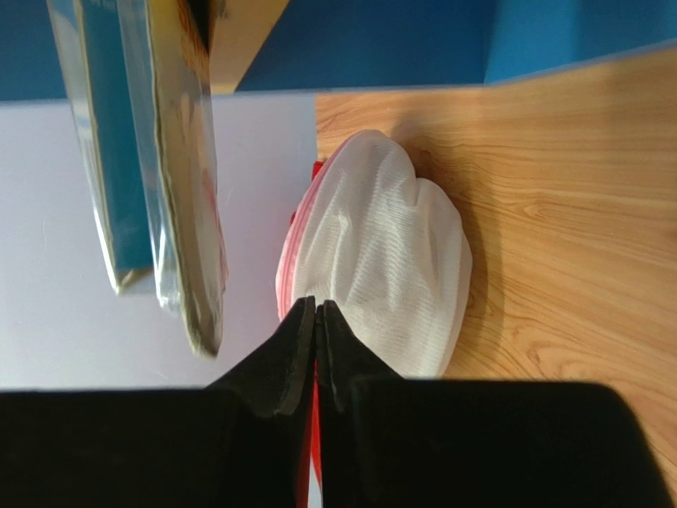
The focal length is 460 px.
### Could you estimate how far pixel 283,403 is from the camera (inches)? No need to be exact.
approx. 3 inches

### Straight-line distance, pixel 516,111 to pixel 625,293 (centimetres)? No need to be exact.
approx. 10 centimetres

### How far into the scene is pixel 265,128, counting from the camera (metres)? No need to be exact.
approx. 0.60 metres

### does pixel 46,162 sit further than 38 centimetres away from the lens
yes

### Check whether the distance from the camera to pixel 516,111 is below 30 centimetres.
yes

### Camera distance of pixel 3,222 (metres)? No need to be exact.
approx. 0.53 metres

